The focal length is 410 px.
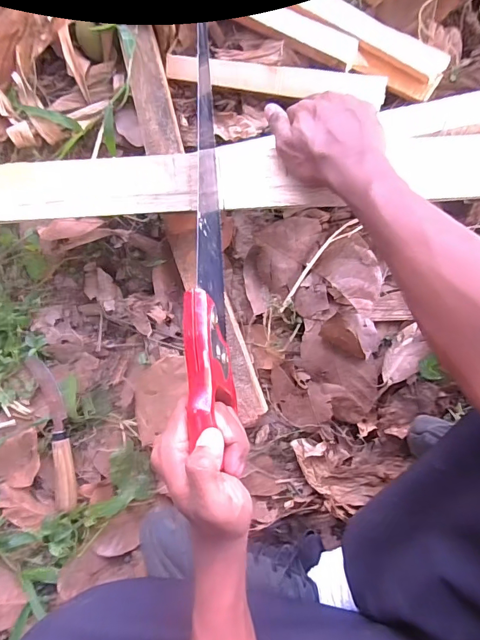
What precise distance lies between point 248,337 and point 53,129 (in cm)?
32.8

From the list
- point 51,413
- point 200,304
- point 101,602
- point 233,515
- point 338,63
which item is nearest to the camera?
point 233,515

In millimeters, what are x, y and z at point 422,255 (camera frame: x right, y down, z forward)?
(121, -43, 275)

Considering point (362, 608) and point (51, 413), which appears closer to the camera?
point (362, 608)

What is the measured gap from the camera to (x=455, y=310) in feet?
0.808

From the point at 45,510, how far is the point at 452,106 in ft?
2.099

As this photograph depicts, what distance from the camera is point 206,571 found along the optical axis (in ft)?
0.958

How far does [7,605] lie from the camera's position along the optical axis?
1.657 ft

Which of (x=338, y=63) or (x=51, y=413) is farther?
(x=51, y=413)

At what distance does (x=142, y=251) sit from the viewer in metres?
0.493

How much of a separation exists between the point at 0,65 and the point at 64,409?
400 mm

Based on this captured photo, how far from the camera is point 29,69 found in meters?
0.471

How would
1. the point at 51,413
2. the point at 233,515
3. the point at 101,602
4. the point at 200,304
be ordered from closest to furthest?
the point at 233,515, the point at 200,304, the point at 101,602, the point at 51,413

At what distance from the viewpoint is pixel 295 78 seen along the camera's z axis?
1.464 ft

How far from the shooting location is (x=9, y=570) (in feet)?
1.649

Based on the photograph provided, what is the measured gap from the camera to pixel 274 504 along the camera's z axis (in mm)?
475

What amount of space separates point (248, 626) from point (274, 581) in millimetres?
129

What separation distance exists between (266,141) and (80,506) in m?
0.463

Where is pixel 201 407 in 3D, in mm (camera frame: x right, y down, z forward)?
(-26, 60, 286)

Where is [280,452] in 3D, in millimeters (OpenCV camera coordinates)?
(46, 152, 476)

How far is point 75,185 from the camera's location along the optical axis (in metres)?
0.420

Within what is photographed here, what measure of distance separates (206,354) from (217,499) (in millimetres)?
95
